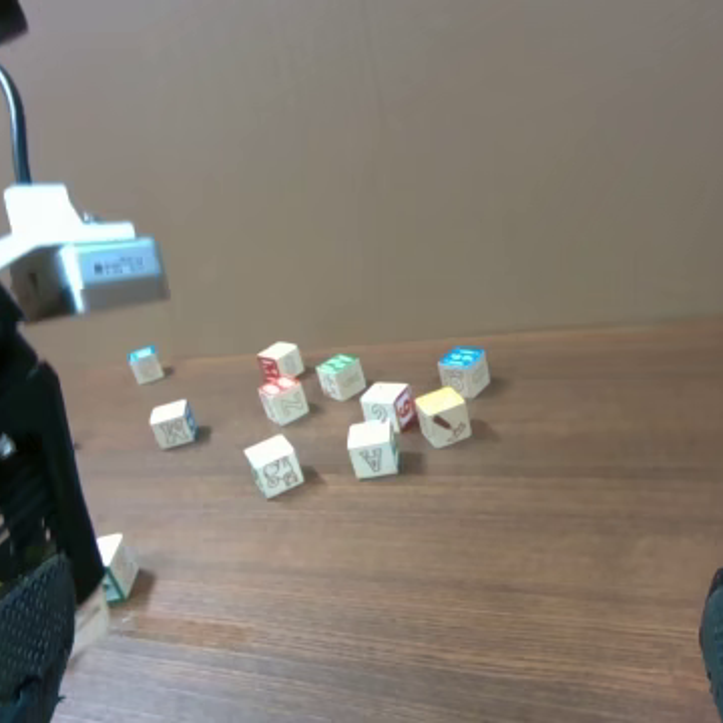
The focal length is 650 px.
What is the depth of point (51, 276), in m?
0.212
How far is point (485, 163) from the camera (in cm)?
56.8
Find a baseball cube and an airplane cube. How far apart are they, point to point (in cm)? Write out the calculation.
Baseball cube: at (464, 368), depth: about 52.3 cm
Airplane cube: at (370, 438), depth: about 45.4 cm
Difference in the image plane: about 8.8 cm
Depth difference = 52.3 - 45.4 = 6.9 cm
Distance = sqrt(difference in the image plane^2 + depth difference^2) = sqrt(8.8^2 + 6.9^2) = 11.2 cm
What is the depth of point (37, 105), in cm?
67.8
